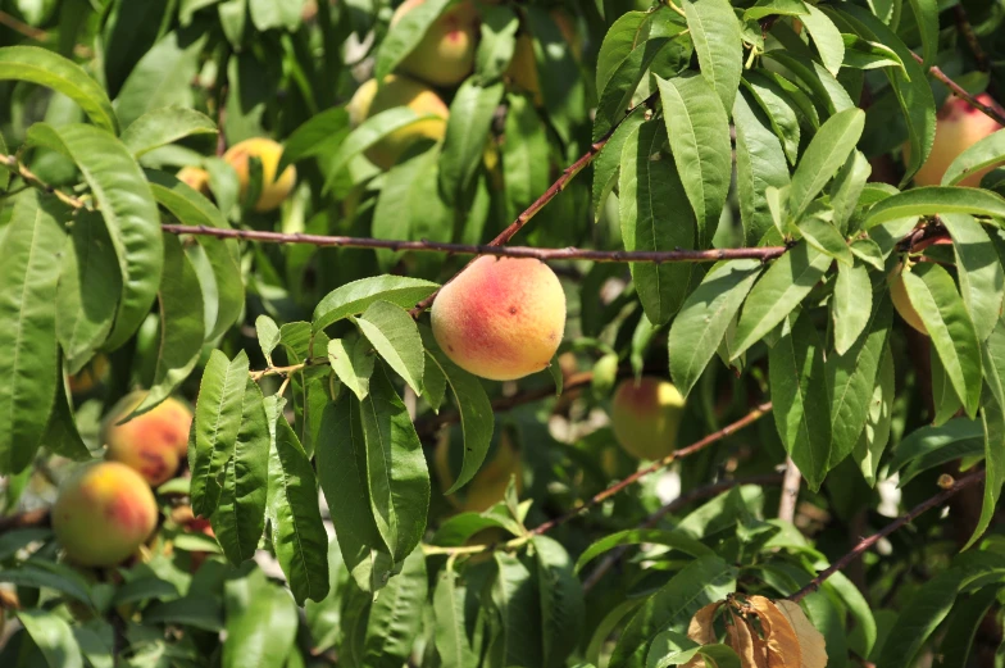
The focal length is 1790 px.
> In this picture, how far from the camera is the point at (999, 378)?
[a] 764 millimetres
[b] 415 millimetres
[a] 764 millimetres
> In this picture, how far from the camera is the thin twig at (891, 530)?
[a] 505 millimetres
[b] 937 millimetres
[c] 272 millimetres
[b] 937 millimetres
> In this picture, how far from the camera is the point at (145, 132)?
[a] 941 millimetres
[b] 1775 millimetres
[a] 941 millimetres
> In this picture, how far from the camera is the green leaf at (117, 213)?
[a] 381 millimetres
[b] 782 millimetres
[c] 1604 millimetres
[b] 782 millimetres
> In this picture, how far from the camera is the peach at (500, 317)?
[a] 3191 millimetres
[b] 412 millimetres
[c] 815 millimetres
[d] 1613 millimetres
[c] 815 millimetres
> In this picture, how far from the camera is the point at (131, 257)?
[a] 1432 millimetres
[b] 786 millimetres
[b] 786 millimetres
